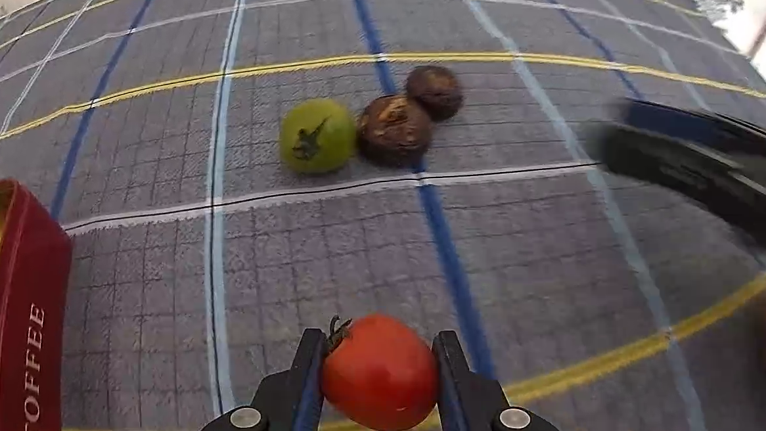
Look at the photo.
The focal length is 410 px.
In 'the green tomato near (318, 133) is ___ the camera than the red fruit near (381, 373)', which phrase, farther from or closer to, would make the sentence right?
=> farther from
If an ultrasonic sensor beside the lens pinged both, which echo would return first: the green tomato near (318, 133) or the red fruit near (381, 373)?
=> the red fruit
